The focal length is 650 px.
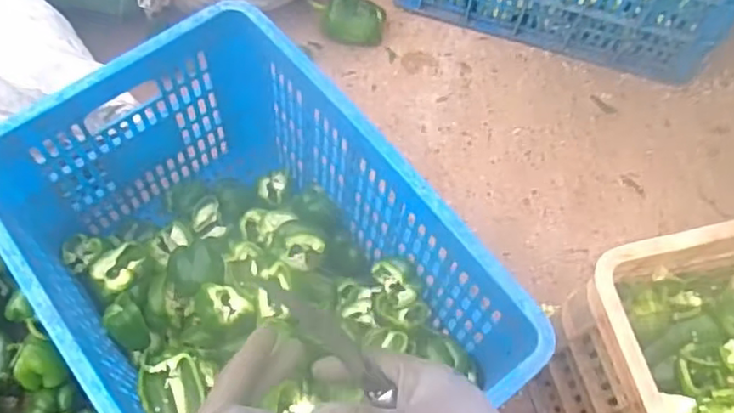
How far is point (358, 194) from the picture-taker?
0.755 m

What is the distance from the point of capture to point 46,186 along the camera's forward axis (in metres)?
0.719

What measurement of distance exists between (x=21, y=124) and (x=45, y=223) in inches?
6.05

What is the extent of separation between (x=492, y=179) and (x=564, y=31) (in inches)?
10.63

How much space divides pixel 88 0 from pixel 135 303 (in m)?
0.465

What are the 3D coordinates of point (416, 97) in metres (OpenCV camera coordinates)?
(0.076, -0.170, 1.031)

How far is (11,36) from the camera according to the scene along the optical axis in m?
0.765

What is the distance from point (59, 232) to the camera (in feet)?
2.582

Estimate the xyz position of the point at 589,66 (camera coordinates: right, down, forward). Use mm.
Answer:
(356, -224, 1080)

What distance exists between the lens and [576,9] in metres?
1.007

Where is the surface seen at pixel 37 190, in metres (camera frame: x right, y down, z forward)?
(-0.371, -0.017, 0.707)

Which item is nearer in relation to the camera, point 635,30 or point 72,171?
point 72,171

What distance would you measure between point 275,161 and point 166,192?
0.161 metres

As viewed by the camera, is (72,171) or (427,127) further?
(427,127)

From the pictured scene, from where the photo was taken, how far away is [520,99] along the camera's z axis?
103.6 cm

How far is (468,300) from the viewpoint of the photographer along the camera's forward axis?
62.1 cm

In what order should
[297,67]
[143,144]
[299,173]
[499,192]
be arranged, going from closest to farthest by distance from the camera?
1. [297,67]
2. [143,144]
3. [299,173]
4. [499,192]

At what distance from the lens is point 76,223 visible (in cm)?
81.2

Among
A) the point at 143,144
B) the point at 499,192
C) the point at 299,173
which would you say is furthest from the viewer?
the point at 499,192

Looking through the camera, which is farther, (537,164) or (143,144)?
(537,164)

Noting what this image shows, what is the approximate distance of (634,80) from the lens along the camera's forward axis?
3.537 feet

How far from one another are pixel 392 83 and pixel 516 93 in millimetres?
195

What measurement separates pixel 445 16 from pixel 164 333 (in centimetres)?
68.7
